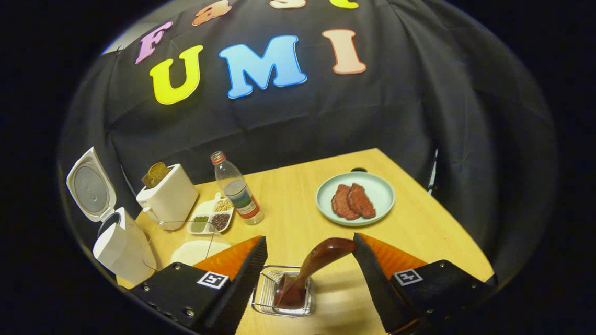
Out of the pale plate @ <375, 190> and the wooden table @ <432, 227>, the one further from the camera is the pale plate.
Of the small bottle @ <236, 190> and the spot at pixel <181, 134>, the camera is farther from the spot at pixel <181, 134>.
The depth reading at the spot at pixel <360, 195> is 39.9 centimetres.
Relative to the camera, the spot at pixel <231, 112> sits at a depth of 67.9 centimetres.
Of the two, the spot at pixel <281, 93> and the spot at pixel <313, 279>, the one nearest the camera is the spot at pixel <313, 279>.
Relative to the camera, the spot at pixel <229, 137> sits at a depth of 72.8 centimetres.
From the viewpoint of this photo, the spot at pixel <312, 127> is 73.6 centimetres away.
